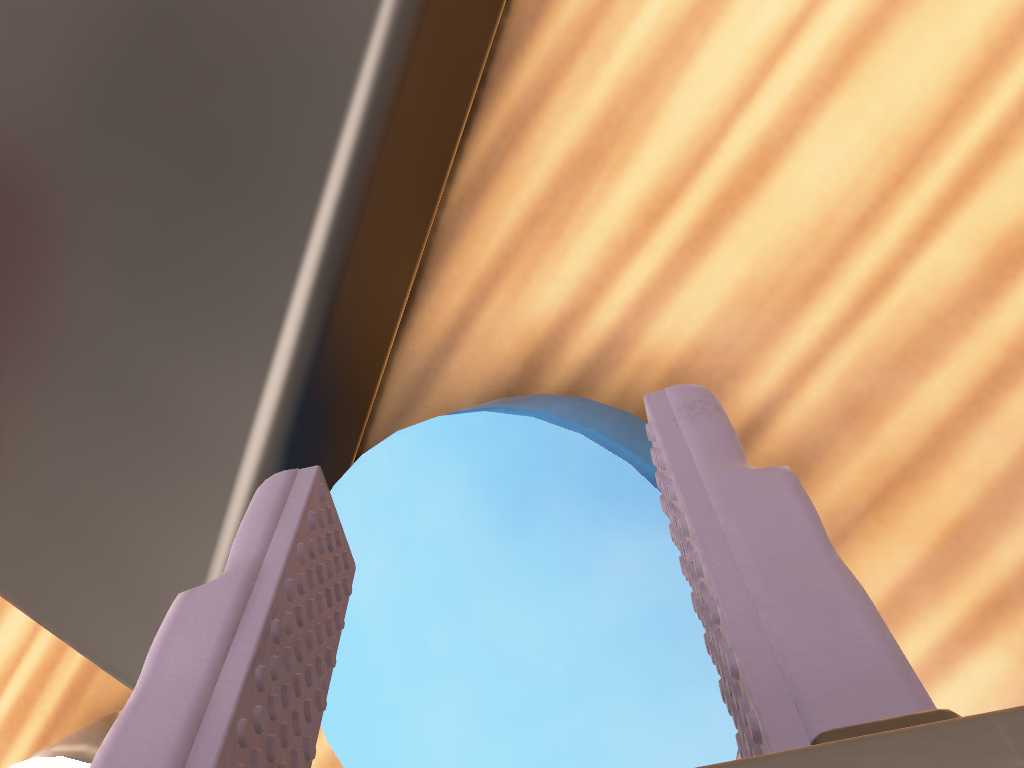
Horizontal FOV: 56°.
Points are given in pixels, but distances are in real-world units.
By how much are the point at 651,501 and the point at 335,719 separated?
0.100 metres

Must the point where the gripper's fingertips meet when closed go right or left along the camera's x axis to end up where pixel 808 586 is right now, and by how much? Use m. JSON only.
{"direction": "right", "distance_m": 0.032}

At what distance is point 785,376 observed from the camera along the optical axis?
0.216 metres

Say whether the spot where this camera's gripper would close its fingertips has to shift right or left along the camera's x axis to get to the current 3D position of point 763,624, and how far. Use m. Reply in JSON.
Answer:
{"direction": "right", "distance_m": 0.027}

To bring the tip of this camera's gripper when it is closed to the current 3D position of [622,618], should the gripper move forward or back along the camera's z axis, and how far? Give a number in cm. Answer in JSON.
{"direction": "forward", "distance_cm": 5.0}

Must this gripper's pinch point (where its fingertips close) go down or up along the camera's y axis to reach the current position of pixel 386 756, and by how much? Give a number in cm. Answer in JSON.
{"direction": "down", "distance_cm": 7.4}

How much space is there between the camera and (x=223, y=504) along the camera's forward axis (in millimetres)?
228

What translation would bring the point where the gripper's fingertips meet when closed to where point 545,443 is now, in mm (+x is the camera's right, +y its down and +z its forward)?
(10, -3, 52)

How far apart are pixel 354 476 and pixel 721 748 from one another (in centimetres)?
10.0

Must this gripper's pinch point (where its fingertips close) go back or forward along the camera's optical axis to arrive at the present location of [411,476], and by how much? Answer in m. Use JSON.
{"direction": "forward", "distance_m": 0.067}

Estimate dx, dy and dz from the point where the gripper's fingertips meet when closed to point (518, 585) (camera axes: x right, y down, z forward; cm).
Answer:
(0.4, 2.9, 5.9)

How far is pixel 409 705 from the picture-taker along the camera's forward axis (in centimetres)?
22.6

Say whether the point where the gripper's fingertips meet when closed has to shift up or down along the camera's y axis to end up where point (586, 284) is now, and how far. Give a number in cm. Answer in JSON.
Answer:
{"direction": "up", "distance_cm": 4.0}

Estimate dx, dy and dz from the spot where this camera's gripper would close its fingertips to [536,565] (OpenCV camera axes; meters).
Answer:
(0.008, 0.024, 0.056)

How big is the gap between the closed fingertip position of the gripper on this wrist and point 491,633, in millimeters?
74

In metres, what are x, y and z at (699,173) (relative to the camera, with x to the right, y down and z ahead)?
(0.043, -0.048, 0.219)

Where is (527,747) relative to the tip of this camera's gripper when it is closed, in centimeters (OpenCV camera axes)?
(0.6, 6.5, 6.2)

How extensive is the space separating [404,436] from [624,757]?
8.4 centimetres

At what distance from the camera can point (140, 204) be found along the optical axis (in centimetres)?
22.9

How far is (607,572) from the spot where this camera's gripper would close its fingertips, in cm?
6.0
